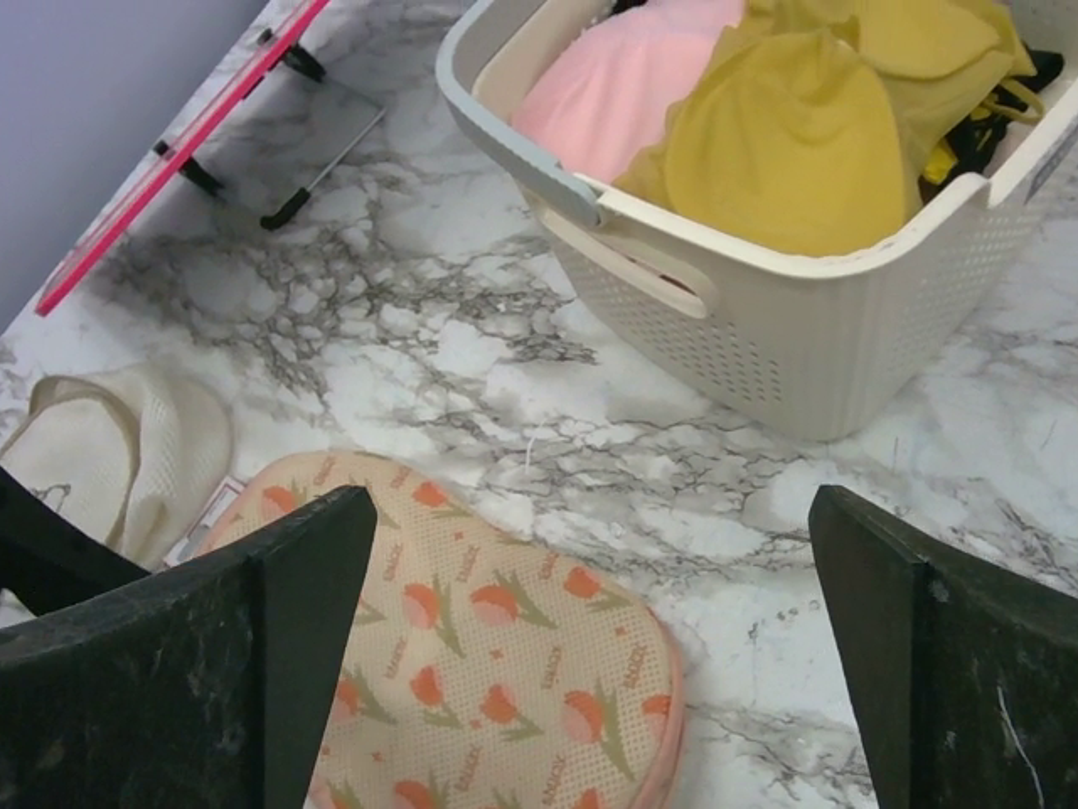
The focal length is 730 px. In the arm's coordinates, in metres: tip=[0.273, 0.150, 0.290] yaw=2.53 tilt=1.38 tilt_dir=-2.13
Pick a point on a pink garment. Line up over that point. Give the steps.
Pink garment: at (632, 66)
Spot straight below the gripper: (724, 683)
Error right in the image ≈ -0.013 m
Error up in the image ≈ 0.312 m
Image right, in the arm's axes = (cos(yaw), sin(yaw)) = (cos(2.53), sin(2.53)) = (-0.819, 0.574)
Image up, in the arm's axes = (-sin(yaw), cos(yaw)) = (-0.574, -0.819)
Move = error right · image right + error up · image up = -0.013 · (-0.819, 0.574) + 0.312 · (-0.574, -0.819) = (-0.168, -0.263) m
Target = tip + move = (0.273, 0.150) + (-0.168, -0.263) = (0.105, -0.113) m
Distance to move = √((-0.168)² + (-0.263)²) = 0.312 m
Lined up to begin with (within 0.02 m)? 0.312 ≥ 0.02, so no
